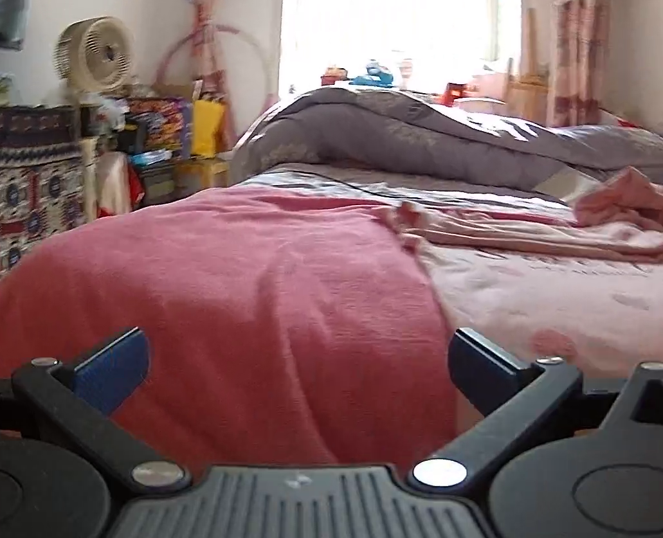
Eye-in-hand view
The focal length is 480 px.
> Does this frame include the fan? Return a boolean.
True
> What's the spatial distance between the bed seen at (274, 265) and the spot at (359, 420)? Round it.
13 centimetres.
